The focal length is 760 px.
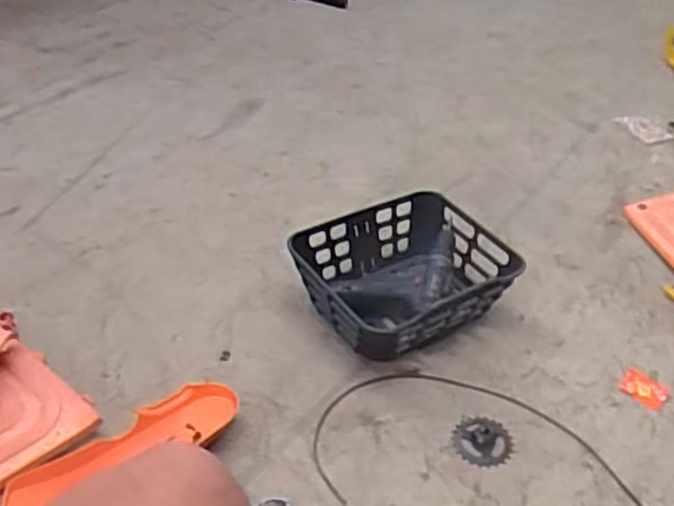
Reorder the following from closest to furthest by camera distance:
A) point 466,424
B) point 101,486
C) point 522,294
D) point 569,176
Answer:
1. point 101,486
2. point 466,424
3. point 522,294
4. point 569,176

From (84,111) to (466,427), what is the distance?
1.16 metres

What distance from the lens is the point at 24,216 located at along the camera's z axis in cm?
142.9

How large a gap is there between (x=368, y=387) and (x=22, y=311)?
1.810 ft

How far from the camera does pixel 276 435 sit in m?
1.06

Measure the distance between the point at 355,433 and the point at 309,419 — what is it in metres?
0.07

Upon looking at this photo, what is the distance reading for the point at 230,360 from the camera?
1157 millimetres

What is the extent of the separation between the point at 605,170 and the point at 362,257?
652 mm

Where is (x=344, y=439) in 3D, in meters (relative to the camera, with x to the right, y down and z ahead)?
(0.011, 0.261, 1.063)

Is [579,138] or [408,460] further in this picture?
[579,138]

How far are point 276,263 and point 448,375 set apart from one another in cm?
39.8

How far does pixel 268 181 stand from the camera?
5.046 feet

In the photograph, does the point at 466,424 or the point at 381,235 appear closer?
the point at 466,424

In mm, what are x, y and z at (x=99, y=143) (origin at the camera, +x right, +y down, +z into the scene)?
(-484, -224, 1615)

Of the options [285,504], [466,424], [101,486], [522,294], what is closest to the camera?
[101,486]

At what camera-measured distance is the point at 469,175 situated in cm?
160.9

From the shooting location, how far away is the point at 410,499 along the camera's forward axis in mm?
988

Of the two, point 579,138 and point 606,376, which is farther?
point 579,138

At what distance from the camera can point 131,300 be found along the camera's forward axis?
1253 mm

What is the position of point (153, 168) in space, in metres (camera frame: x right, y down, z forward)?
(-0.361, -0.168, 1.552)

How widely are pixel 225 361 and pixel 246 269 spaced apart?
241 mm

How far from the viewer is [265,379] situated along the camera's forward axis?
3.733 feet

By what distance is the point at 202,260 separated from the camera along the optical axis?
1.37m
